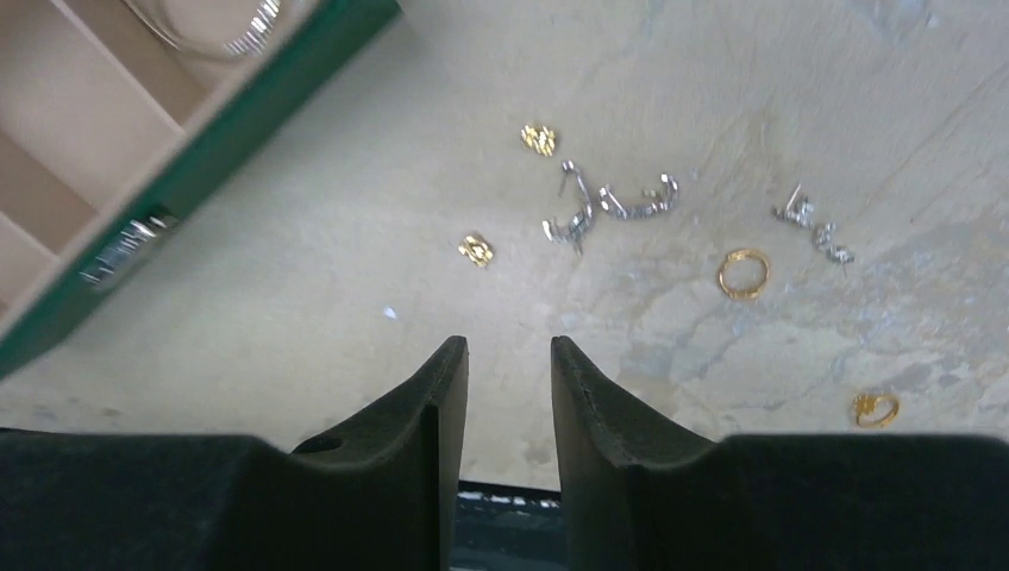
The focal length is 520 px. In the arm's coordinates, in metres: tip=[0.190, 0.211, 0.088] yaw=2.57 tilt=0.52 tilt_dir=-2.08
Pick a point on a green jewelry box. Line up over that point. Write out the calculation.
Green jewelry box: at (135, 121)
Going straight down, the gripper lands at: (517, 260)
Gap right in the image ≈ -0.149 m
Gap up in the image ≈ 0.058 m
Image right, in the arm's axes = (cos(yaw), sin(yaw)) = (cos(2.57), sin(2.57)) = (-0.841, 0.541)
Image up, in the arm's axes = (-sin(yaw), cos(yaw)) = (-0.541, -0.841)
Move = gap right × image right + gap up × image up = -0.149 × (-0.841, 0.541) + 0.058 × (-0.541, -0.841) = (0.094, -0.129) m
New position = tip + move = (0.190, 0.211) + (0.094, -0.129) = (0.284, 0.082) m
Distance to move = √(0.094² + (-0.129)²) = 0.160 m
Lined up to begin with (within 0.02 m)? 0.160 ≥ 0.02, so no
